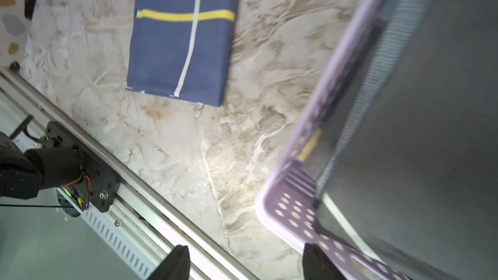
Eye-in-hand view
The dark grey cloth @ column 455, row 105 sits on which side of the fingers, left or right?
right
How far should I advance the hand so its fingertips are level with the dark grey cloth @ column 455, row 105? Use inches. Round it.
3
